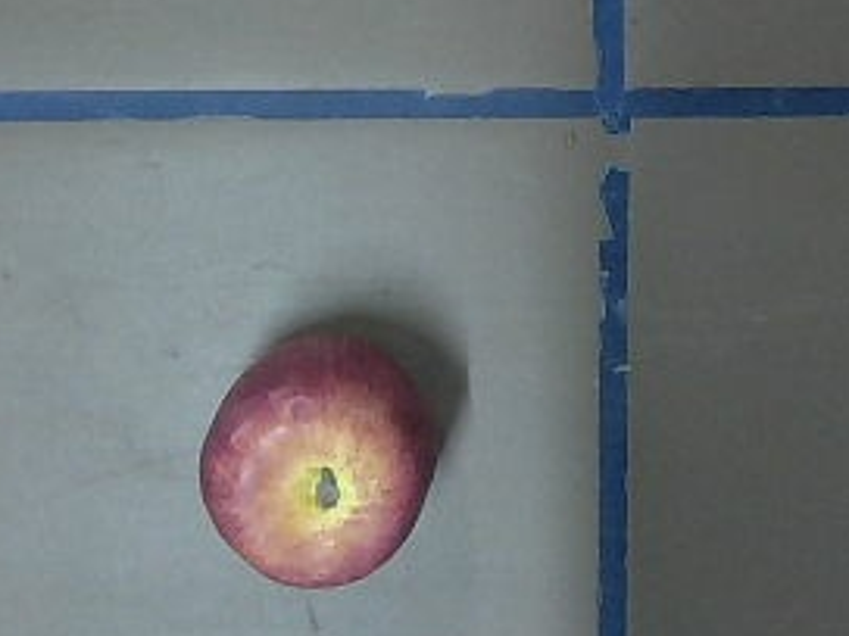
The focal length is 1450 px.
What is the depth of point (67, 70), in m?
0.490
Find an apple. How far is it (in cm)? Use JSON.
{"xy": [319, 456], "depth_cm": 43.7}
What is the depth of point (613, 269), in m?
0.493
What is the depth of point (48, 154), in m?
0.493
